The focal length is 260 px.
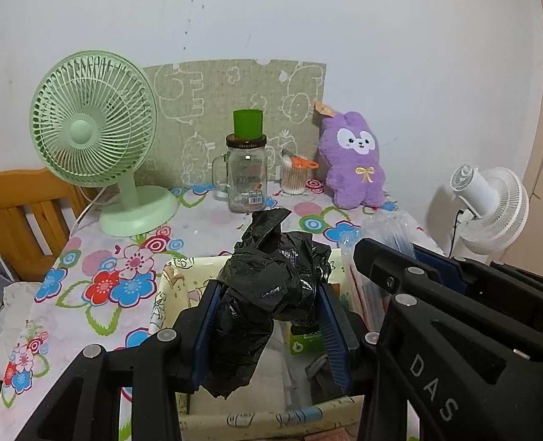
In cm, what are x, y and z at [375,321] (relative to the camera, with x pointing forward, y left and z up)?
(12.9, -5.9, -5.7)

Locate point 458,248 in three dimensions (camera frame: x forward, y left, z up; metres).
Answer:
(0.699, -0.632, -0.093)

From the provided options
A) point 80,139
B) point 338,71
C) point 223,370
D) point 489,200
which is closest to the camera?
point 223,370

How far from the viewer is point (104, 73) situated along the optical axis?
24.4 centimetres

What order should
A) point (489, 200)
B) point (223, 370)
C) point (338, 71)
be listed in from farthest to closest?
point (489, 200) > point (338, 71) > point (223, 370)

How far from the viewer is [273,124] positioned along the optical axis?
553 mm

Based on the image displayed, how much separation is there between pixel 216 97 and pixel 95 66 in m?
0.293

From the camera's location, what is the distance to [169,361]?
6.6 centimetres

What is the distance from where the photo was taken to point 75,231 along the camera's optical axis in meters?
0.420

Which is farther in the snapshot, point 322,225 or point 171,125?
point 171,125

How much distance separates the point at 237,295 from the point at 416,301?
0.062 m

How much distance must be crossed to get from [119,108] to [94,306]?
273mm

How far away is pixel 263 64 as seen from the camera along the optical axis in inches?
18.68

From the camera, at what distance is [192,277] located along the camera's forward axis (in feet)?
0.792

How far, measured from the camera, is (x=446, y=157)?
0.679 metres

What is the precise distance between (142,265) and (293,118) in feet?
1.434

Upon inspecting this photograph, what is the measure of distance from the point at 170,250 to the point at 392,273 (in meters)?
0.368

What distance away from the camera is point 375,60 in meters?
0.495

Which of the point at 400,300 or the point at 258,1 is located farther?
the point at 258,1

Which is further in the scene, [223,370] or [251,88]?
[251,88]

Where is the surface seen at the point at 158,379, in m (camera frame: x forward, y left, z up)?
(0.054, 0.030, -0.042)

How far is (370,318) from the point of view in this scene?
13.1 centimetres

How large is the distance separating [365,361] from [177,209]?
1.612ft
